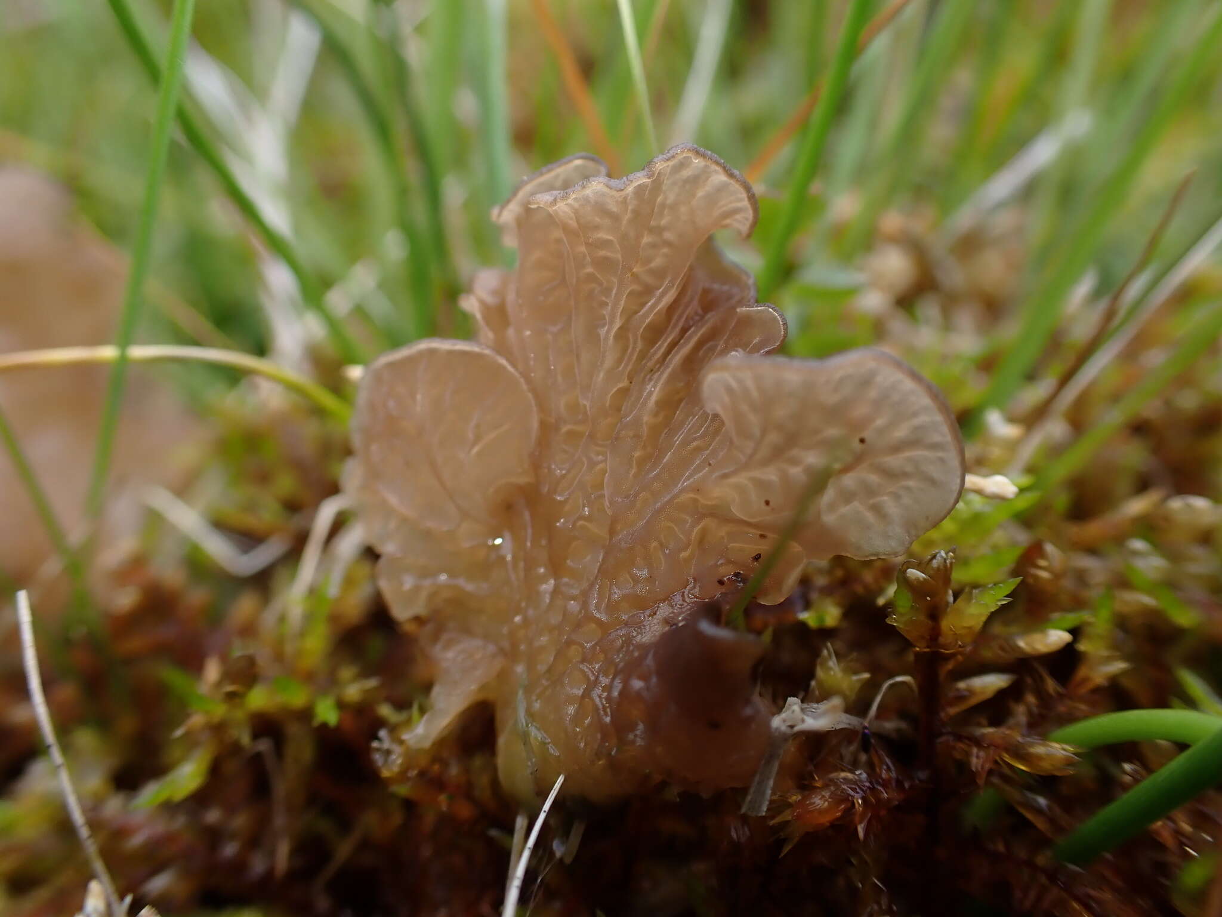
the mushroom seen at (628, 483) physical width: 25 mm
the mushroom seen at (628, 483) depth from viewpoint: 40 mm
